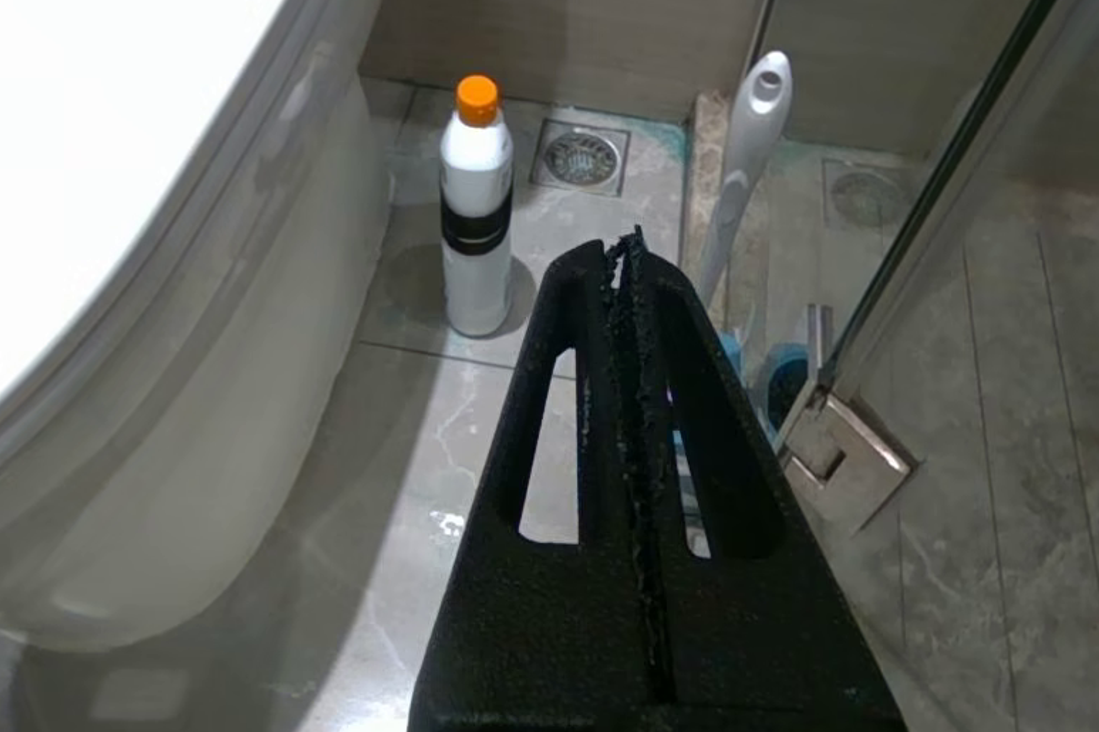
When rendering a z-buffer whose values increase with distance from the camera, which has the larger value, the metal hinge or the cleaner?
the cleaner
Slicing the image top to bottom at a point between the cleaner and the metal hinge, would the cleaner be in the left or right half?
left
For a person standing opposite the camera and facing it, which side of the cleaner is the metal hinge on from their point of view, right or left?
left
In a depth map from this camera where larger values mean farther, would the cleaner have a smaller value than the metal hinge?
no
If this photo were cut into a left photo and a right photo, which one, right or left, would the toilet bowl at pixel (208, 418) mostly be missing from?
right
